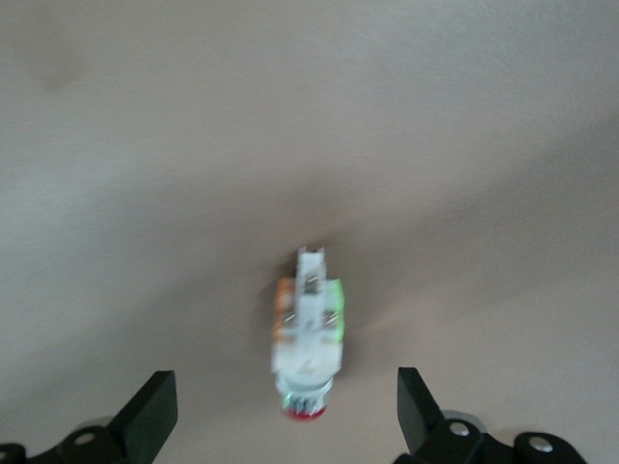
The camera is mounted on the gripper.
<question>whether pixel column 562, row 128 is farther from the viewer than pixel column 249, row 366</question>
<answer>No.</answer>
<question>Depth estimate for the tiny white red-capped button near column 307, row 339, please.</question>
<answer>Approx. 17 centimetres.</answer>
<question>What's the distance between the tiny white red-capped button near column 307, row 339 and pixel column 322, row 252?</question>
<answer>Approx. 4 centimetres.</answer>
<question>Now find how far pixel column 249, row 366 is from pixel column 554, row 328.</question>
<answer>Approx. 17 centimetres.</answer>
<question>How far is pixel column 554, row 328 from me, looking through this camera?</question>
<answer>Approx. 21 centimetres.</answer>
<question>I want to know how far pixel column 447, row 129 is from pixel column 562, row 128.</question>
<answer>Approx. 6 centimetres.</answer>
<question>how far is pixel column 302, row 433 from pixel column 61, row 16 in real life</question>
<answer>Approx. 24 centimetres.</answer>
